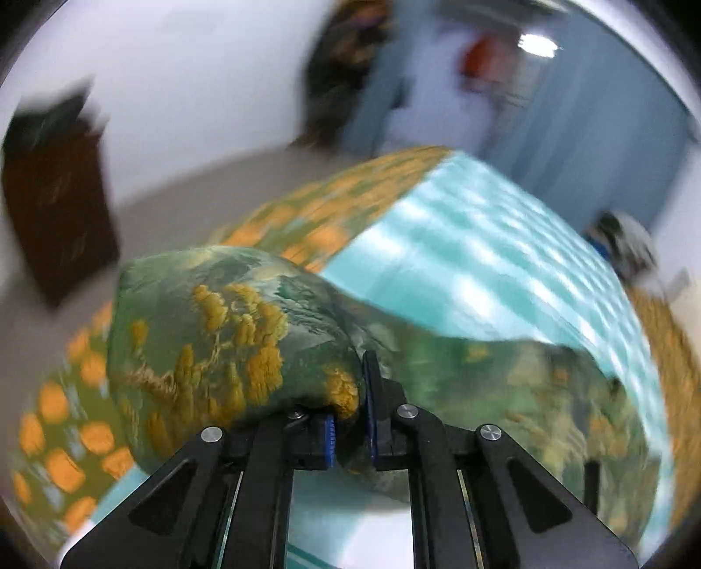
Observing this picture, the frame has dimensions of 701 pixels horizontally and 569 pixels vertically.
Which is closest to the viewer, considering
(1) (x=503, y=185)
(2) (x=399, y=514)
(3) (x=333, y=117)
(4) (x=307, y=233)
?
(2) (x=399, y=514)

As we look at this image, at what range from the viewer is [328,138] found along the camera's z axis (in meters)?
1.90

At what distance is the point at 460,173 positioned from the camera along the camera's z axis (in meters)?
0.93

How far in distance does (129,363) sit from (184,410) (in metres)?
0.03

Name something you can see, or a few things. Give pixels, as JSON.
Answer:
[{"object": "dark brown cabinet", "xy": [57, 206]}]

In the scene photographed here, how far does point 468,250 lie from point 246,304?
493 millimetres

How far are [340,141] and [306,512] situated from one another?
2.26 m

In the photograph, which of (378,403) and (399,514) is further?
(399,514)

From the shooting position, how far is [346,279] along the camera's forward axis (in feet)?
1.07

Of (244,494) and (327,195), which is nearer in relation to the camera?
(244,494)

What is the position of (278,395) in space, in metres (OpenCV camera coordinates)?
(-0.022, 0.032, 0.077)

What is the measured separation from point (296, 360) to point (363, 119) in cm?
221.6

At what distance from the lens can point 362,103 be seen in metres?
1.71

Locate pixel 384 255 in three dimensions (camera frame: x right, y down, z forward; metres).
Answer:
(0.051, -0.053, 0.384)

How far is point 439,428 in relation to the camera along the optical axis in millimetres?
67

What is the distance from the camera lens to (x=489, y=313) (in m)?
0.38

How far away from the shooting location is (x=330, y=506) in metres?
0.16

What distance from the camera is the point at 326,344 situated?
0.300 feet
